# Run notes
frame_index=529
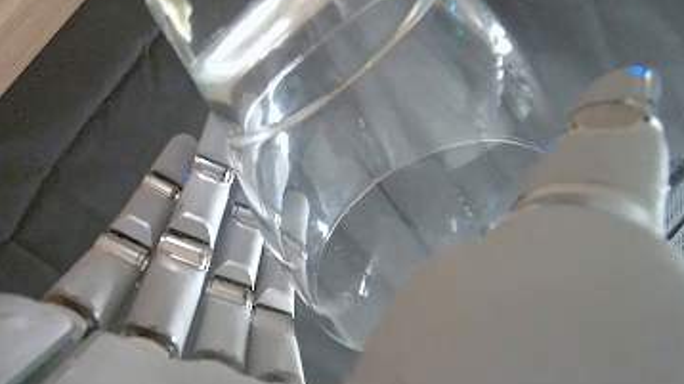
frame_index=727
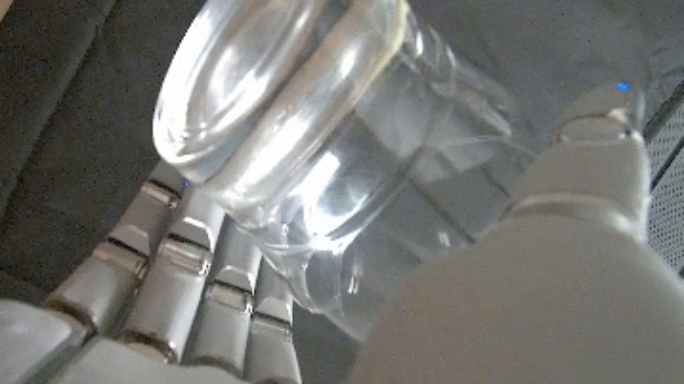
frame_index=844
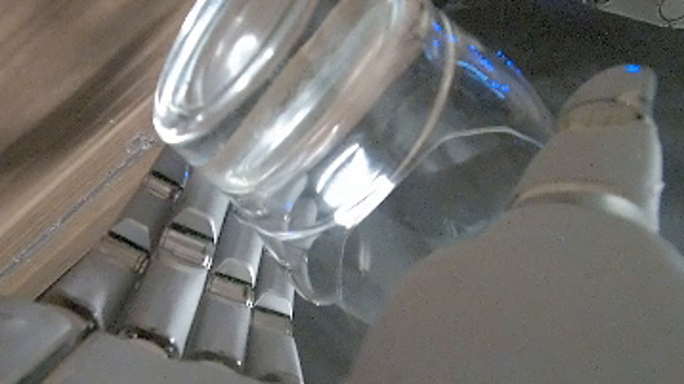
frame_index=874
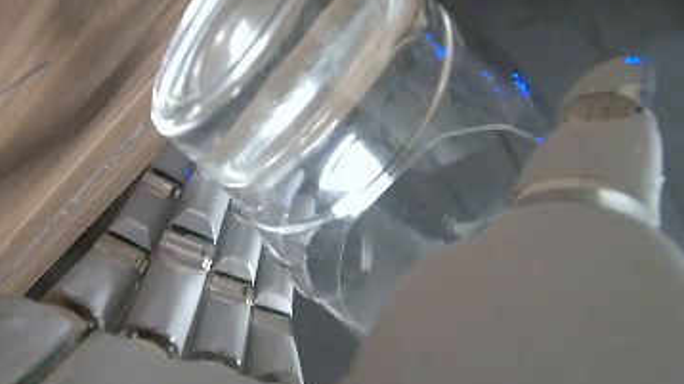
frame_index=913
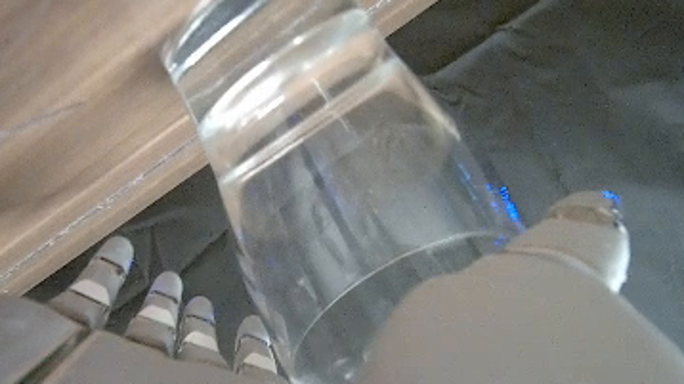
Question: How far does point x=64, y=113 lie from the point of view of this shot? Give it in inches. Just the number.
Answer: 4.4

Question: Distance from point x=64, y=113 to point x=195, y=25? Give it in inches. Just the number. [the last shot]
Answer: 1.8

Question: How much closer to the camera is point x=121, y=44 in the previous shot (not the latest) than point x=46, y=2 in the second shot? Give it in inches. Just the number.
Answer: 10.7

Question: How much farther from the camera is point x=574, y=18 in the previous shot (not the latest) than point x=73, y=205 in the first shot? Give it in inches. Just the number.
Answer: 4.3

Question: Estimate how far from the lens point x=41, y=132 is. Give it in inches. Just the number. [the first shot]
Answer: 17.4

